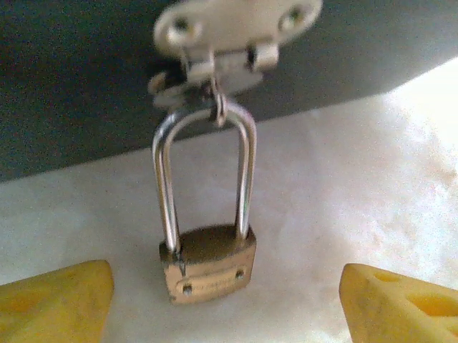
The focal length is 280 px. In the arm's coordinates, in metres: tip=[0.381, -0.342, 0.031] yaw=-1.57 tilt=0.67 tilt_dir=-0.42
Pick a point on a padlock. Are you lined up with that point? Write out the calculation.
Padlock: pixel (207, 262)
Going straight down, the gripper lands at: (226, 276)
Offset right in the picture: about -0.009 m
Offset up in the picture: about 0.006 m
Picture right, in the arm's axes = (cos(yaw), sin(yaw)) = (cos(-1.57), sin(-1.57)) = (0.001, -1.000)
Picture up, in the arm's axes = (-sin(yaw), cos(yaw)) = (1.000, 0.001)
Move = offset right * picture right + offset up * picture up = -0.009 * (0.001, -1.000) + 0.006 * (1.000, 0.001) = (0.006, 0.009) m
Goal = tip + move = (0.381, -0.342) + (0.006, 0.009) = (0.387, -0.333) m
Distance to move = sqrt(0.006^2 + 0.009^2) = 0.011 m
Lined up (within 0.02 m)? 0.011 < 0.02, so yes
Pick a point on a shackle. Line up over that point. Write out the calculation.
Shackle: pixel (196, 111)
Going straight down, the gripper lands at: (226, 276)
Offset right in the picture: about -0.019 m
Offset up in the picture: about 0.041 m
Picture right, in the arm's axes = (cos(yaw), sin(yaw)) = (cos(-1.57), sin(-1.57)) = (0.001, -1.000)
Picture up, in the arm's axes = (-sin(yaw), cos(yaw)) = (1.000, 0.001)
Move = offset right * picture right + offset up * picture up = -0.019 * (0.001, -1.000) + 0.041 * (1.000, 0.001) = (0.041, 0.019) m
Goal = tip + move = (0.381, -0.342) + (0.041, 0.019) = (0.422, -0.323) m
Distance to move = sqrt(0.041^2 + 0.019^2) = 0.045 m
Already lined up (within 0.02 m)? 0.045 >= 0.02, so no
